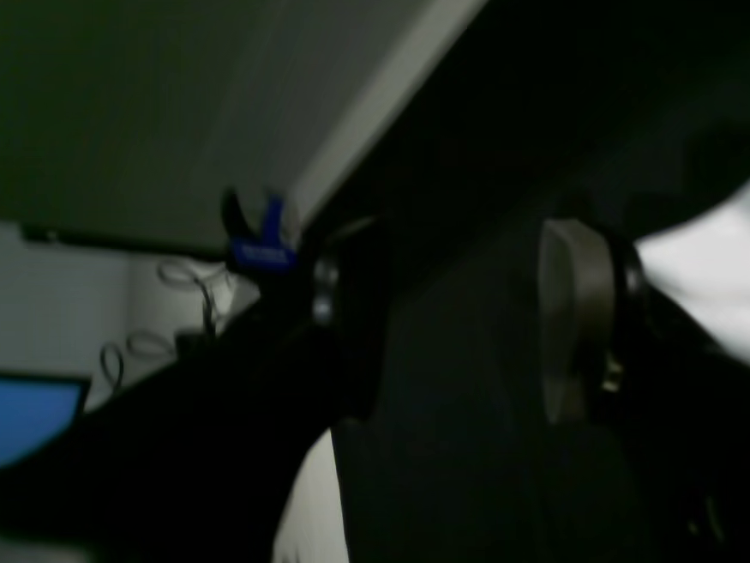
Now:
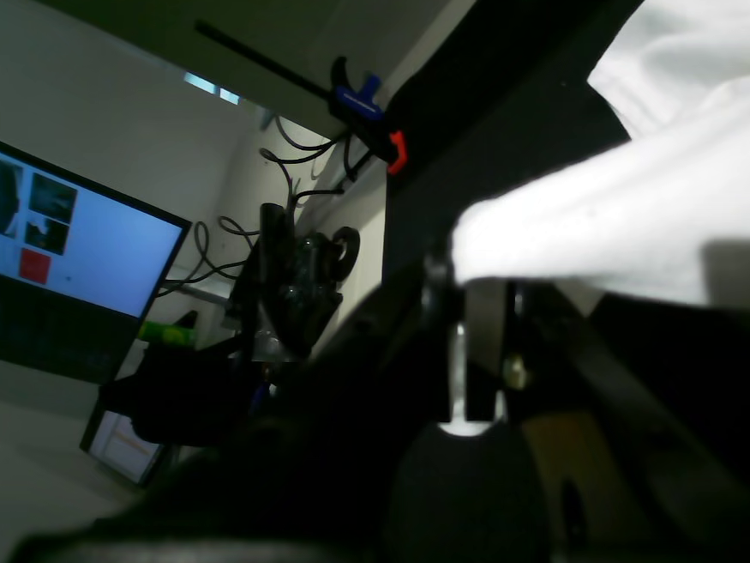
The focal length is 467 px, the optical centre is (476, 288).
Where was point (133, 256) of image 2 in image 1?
[37, 420]
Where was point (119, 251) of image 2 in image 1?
[19, 419]
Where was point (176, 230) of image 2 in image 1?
[73, 389]
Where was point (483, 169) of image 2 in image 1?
[437, 375]
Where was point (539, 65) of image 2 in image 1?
[484, 254]
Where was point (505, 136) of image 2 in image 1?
[456, 339]
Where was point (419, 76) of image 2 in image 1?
[332, 202]
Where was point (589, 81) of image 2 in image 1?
hidden
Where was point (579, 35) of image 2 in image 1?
[531, 232]
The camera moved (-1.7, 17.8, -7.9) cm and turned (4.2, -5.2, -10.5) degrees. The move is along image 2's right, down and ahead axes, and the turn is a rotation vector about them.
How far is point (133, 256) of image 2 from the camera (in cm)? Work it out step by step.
Match in image 1: (37, 420)
Lens distortion: too large to triangulate
Depth ≈ 77.1 cm
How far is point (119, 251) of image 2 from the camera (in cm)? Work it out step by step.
Match in image 1: (19, 419)
Lens distortion: too large to triangulate
Depth ≈ 76.3 cm
